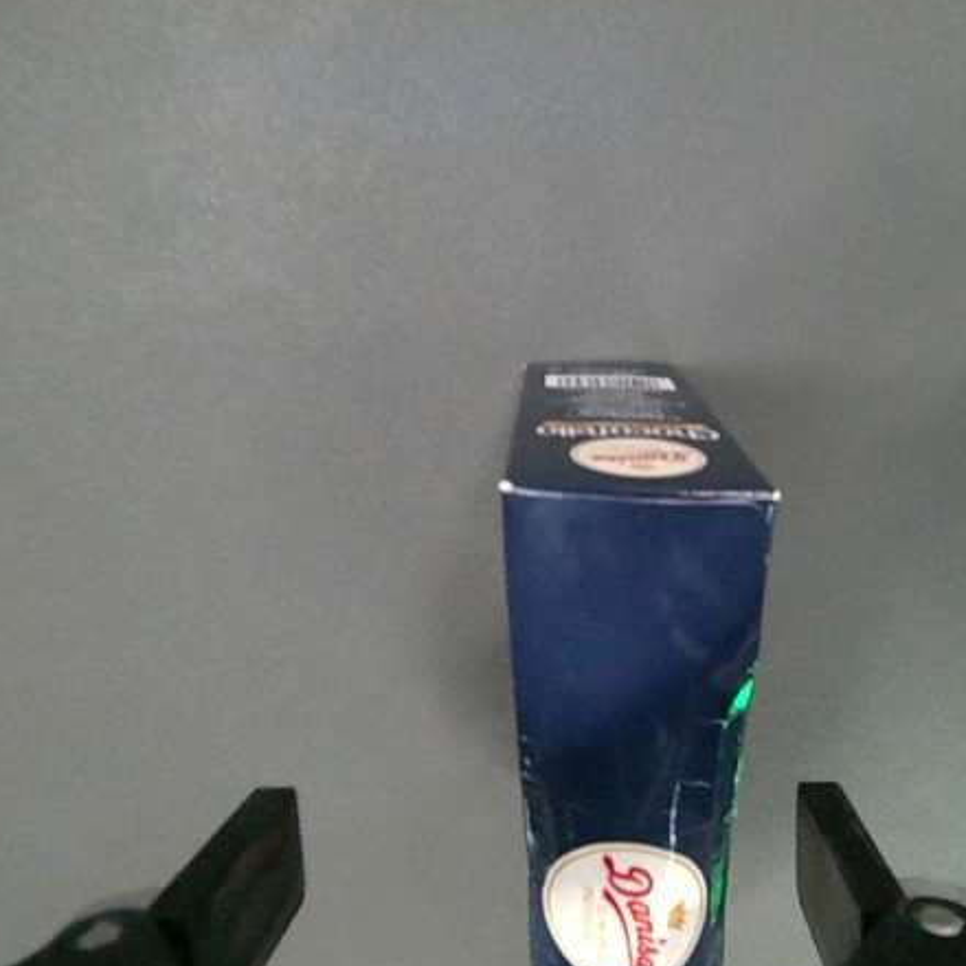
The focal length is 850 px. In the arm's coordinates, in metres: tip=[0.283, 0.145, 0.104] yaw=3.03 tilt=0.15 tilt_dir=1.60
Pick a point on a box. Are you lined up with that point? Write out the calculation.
Box: pixel (639, 721)
Going straight down, the gripper lands at: (540, 784)
Gap right in the image ≈ 0.017 m
Gap up in the image ≈ 0.033 m
Image right, in the arm's axes = (cos(yaw), sin(yaw)) = (cos(3.03), sin(3.03)) = (-0.994, 0.111)
Image up, in the arm's axes = (-sin(yaw), cos(yaw)) = (-0.111, -0.994)
Move = gap right * image right + gap up * image up = 0.017 * (-0.994, 0.111) + 0.033 * (-0.111, -0.994) = (-0.021, -0.031) m
Target = tip + move = (0.283, 0.145) + (-0.021, -0.031) = (0.262, 0.114) m
Length of the move = sqrt((-0.021)^2 + (-0.031)^2) = 0.037 m
Lined up (within 0.02 m)? 0.037 >= 0.02, so no
